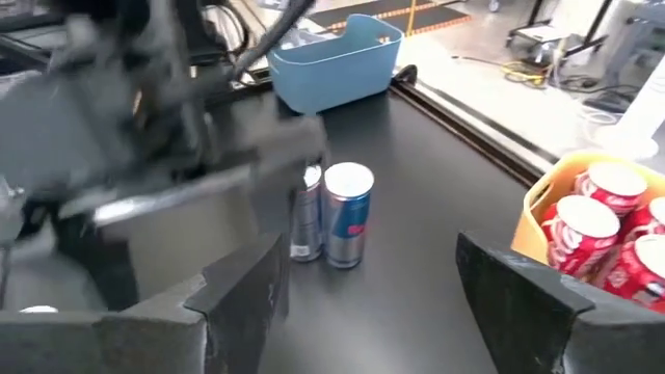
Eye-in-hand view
sideways alignment to the silver can at (x=306, y=233) ... left by 4.9 cm
the smooth orange plastic bin at (x=553, y=187) lateral position vs fingertips ... right by 25.5 cm
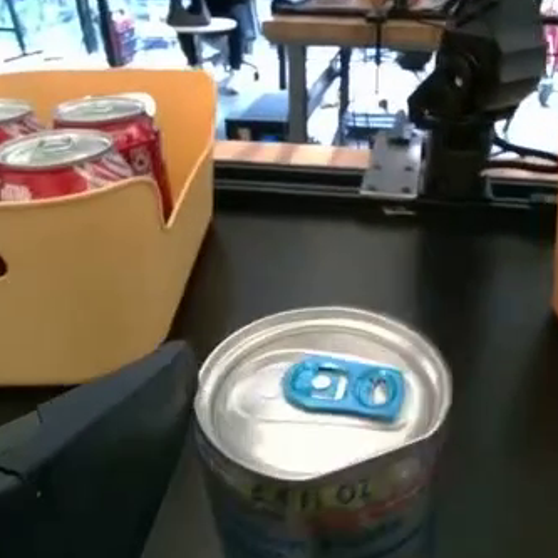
sideways alignment to the smooth orange plastic bin at (x=47, y=325) ... left by 15.2 cm
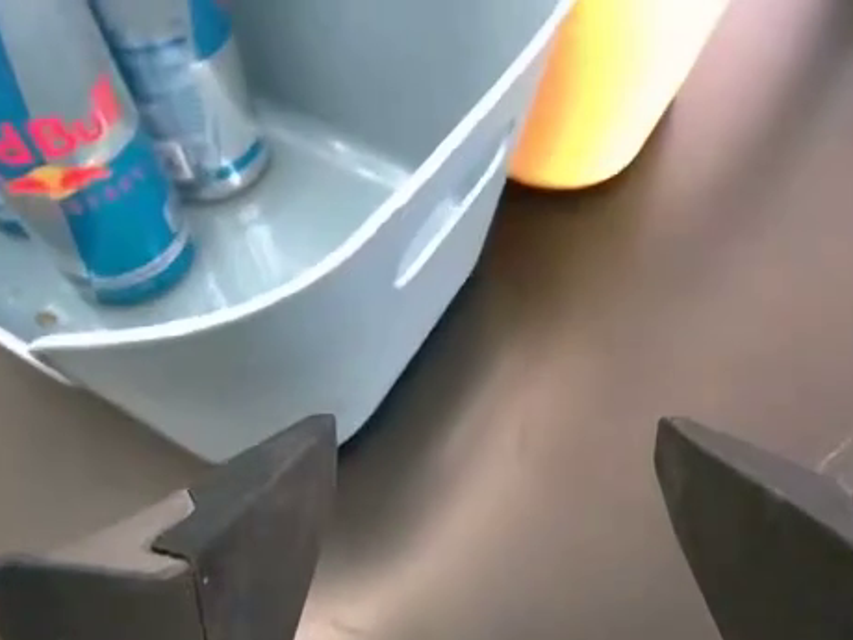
sideways alignment to the can at (x=0, y=64) ... left by 13.2 cm
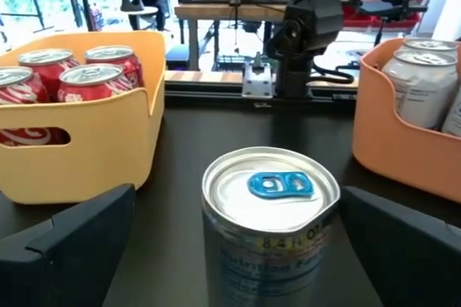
sideways alignment to the soda can at (x=114, y=54) ... left by 12.0 cm
